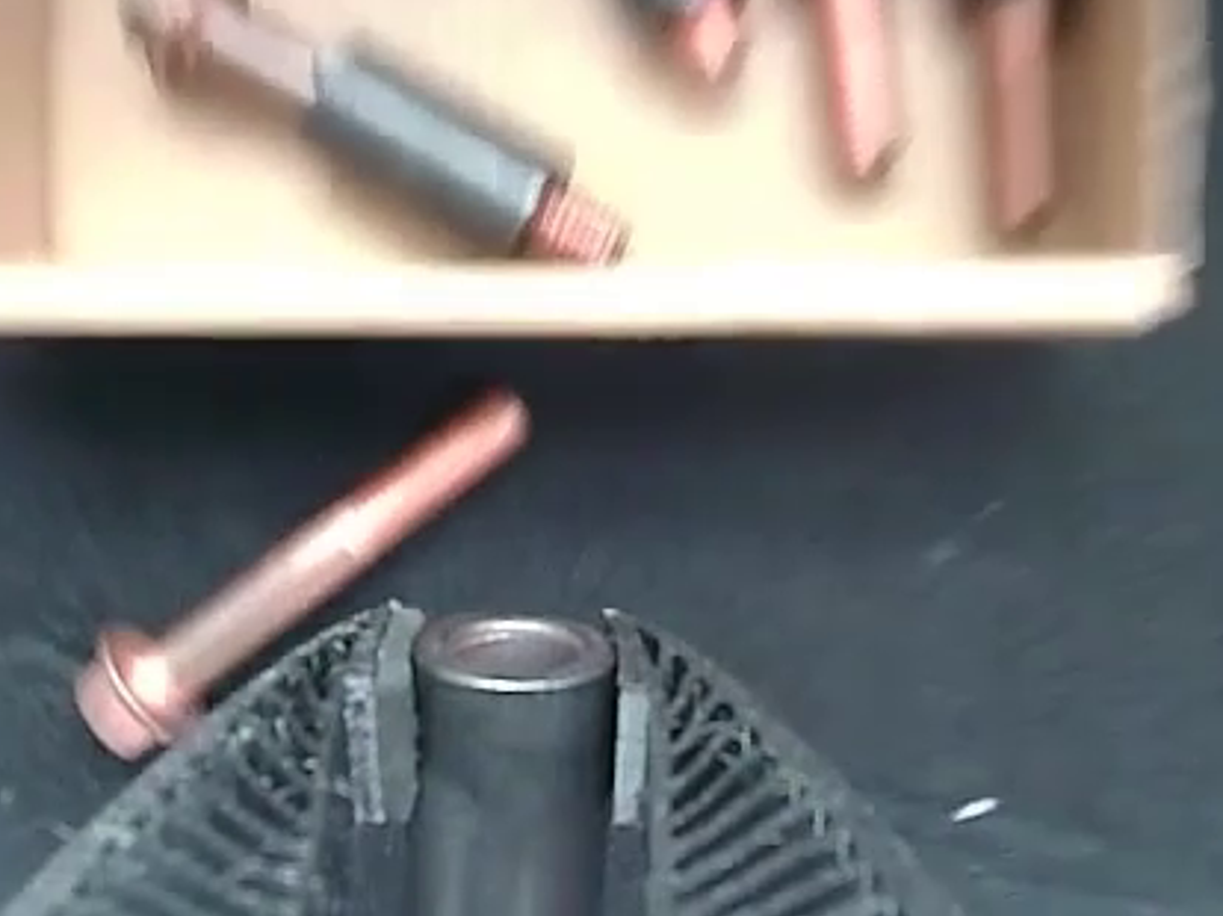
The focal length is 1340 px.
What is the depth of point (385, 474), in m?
0.205
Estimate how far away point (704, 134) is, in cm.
19.8
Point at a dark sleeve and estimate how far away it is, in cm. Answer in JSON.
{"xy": [509, 819], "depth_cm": 12.3}
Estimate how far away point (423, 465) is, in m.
0.203
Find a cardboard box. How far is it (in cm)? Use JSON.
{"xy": [485, 299], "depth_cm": 16.6}
